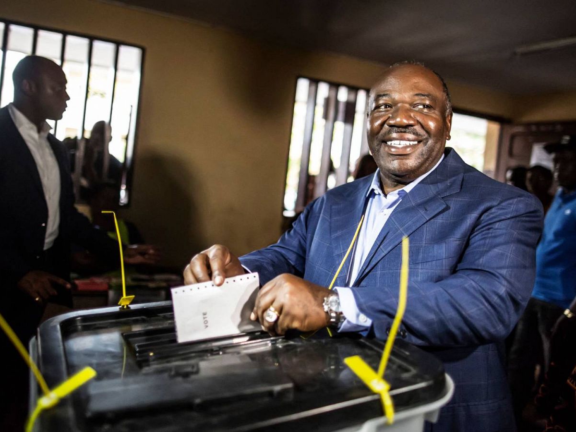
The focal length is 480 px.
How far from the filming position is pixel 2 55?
3447 mm

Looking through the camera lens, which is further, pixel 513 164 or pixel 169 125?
pixel 513 164

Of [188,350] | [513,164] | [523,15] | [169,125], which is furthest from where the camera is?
[513,164]

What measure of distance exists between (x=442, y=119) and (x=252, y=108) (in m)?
3.21

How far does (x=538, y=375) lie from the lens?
3.60m

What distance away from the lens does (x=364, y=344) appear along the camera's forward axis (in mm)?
844

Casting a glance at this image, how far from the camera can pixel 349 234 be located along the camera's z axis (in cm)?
130

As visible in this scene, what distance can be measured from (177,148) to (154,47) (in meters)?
0.83

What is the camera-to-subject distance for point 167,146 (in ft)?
13.3

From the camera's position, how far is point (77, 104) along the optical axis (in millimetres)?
3719

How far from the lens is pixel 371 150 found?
142 centimetres

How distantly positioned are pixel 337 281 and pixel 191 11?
3226mm

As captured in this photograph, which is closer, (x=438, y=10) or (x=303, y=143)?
(x=438, y=10)

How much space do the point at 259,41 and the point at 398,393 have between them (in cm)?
409

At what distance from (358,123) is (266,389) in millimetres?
4486

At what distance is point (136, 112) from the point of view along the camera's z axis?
12.8 ft

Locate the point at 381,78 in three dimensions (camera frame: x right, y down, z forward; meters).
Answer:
(0.26, -0.39, 1.33)

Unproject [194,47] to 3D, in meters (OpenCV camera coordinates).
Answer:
(-0.80, -1.43, 4.07)

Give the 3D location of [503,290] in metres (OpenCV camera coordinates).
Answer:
(0.44, 0.15, 0.96)

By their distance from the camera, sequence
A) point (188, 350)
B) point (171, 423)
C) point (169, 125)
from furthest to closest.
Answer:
point (169, 125) → point (188, 350) → point (171, 423)

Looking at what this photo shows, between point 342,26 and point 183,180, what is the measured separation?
1834 mm

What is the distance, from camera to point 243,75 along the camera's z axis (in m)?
4.27

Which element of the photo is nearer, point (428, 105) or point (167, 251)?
point (428, 105)
